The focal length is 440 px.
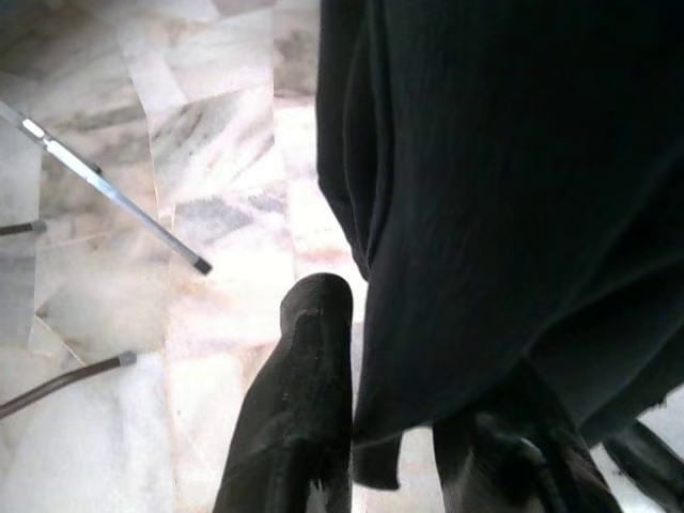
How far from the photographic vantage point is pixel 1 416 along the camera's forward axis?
2.181ft

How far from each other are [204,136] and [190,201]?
178 millimetres

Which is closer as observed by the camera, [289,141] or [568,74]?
[568,74]

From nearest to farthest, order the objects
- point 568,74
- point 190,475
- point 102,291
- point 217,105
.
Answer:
point 568,74 < point 190,475 < point 102,291 < point 217,105

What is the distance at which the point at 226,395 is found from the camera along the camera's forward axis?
0.74m

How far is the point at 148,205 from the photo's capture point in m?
0.95

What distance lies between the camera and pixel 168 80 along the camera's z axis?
1.12 meters

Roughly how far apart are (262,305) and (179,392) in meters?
0.21

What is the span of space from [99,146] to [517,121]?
1203mm

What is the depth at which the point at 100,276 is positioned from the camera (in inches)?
34.93

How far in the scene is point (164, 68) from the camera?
3.743 feet

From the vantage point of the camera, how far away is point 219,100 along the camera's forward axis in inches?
41.21

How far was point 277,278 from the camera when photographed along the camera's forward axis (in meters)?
0.81

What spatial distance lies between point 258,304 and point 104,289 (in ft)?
1.10

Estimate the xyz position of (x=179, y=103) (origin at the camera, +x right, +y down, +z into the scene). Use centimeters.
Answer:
(-41.3, -38.1, 107.2)

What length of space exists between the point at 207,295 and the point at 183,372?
0.15 m

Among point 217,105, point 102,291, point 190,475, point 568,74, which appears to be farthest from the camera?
point 217,105

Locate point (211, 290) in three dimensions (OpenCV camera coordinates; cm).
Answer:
(-25.6, 6.5, 82.7)

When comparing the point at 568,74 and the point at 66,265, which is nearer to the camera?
the point at 568,74

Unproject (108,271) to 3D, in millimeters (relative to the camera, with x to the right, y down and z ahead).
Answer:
(-487, 33, 887)

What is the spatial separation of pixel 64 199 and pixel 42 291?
23.0cm

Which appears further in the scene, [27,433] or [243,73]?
[243,73]

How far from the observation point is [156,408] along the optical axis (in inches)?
29.63
